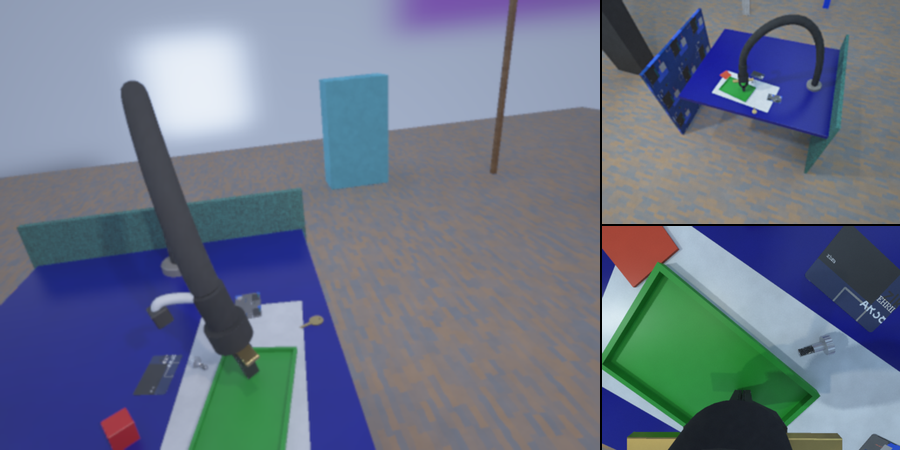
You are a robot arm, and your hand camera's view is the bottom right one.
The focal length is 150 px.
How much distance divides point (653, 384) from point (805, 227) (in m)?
0.217

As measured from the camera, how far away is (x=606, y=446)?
1025 millimetres

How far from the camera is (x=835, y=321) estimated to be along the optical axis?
0.149 m

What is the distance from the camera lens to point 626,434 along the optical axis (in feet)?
0.637

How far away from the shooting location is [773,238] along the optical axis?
13.6 cm

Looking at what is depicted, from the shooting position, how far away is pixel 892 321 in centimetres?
14.6

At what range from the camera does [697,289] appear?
149 millimetres

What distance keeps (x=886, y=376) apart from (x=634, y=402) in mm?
281

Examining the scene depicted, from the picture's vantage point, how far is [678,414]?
0.175 meters

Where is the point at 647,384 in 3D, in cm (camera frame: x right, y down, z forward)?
(-11.6, 5.3, 17.3)

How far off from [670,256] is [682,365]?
0.352 feet

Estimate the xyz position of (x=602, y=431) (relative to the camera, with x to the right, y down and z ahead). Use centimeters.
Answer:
(-18.8, 11.9, 19.6)

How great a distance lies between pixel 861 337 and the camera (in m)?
0.151

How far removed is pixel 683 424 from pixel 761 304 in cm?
15.5

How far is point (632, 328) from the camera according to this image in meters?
0.158

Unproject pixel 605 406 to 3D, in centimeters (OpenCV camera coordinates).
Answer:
(-17.6, 8.3, 18.7)
